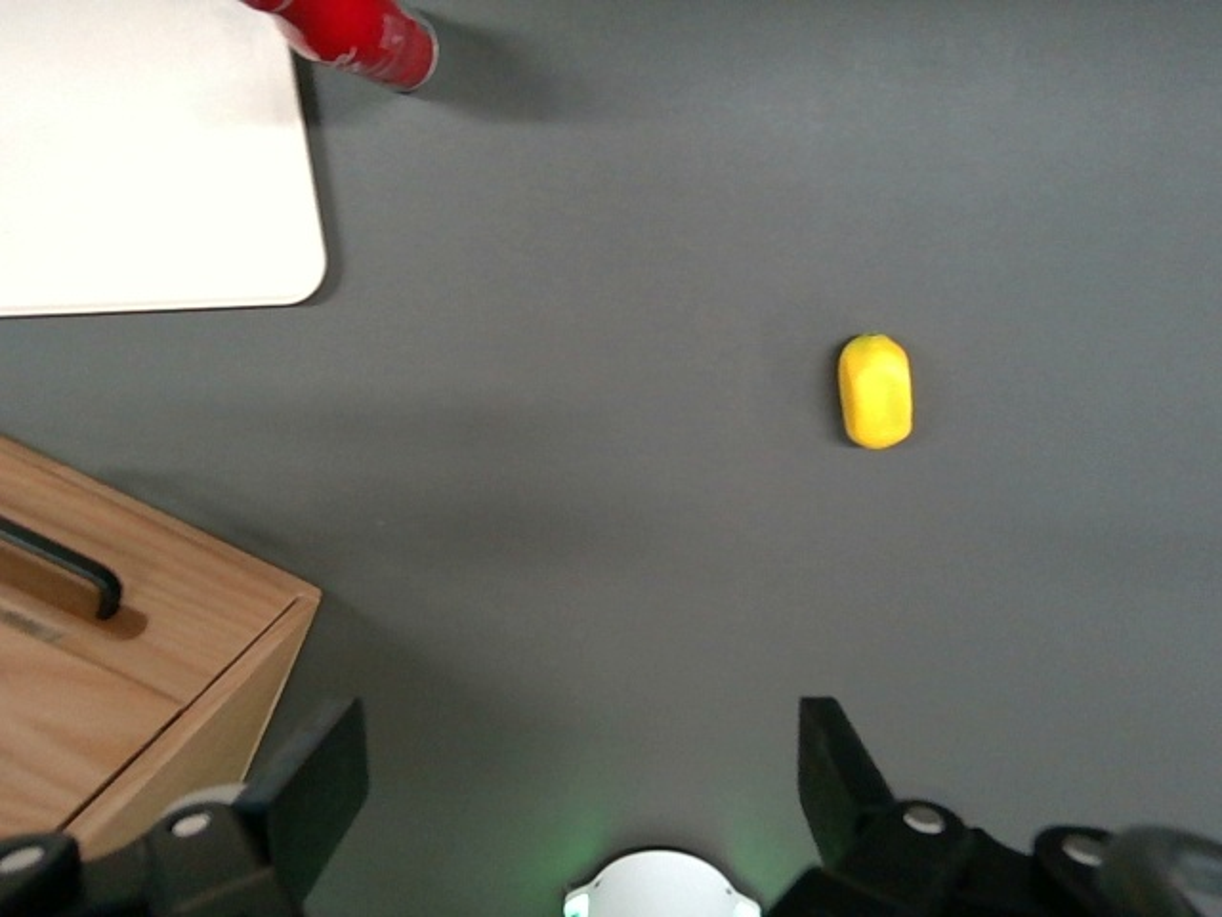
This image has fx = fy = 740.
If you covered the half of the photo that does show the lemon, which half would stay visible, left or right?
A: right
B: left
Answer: B
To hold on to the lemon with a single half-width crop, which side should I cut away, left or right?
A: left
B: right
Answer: A
